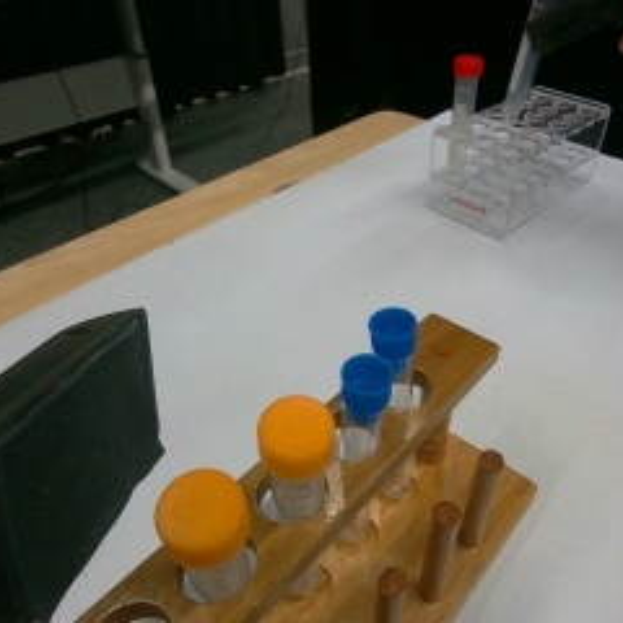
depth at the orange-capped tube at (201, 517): 5.1 in
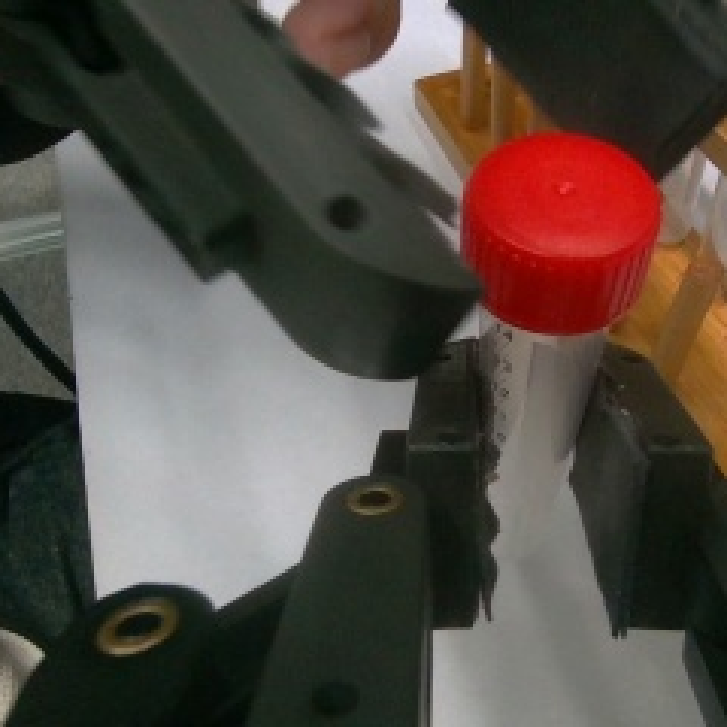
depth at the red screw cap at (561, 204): 2.2 in
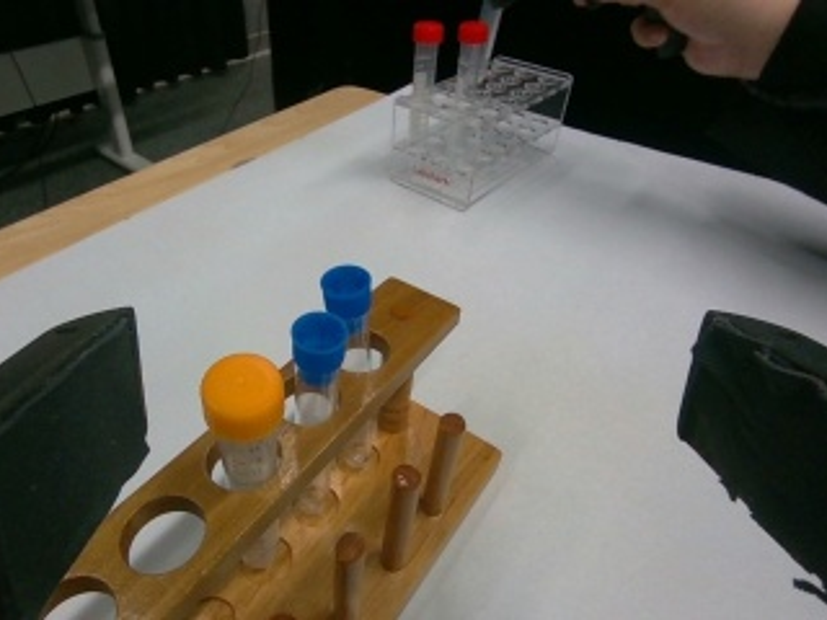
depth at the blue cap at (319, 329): 6.5 in
